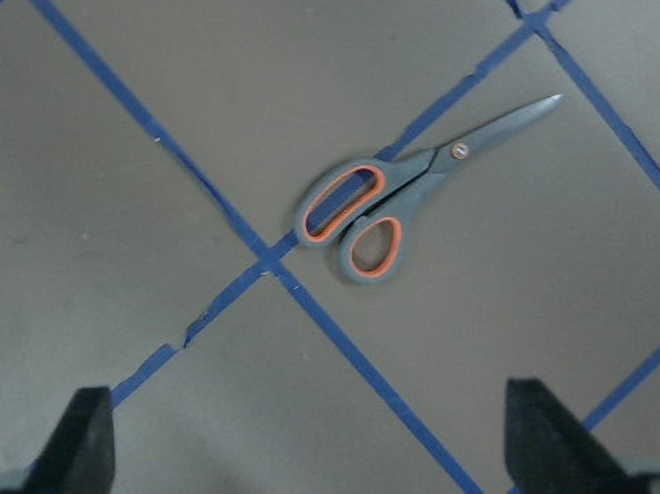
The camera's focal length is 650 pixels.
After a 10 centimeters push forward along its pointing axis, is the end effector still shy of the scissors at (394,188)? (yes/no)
Yes.
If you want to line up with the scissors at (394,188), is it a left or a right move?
Right.
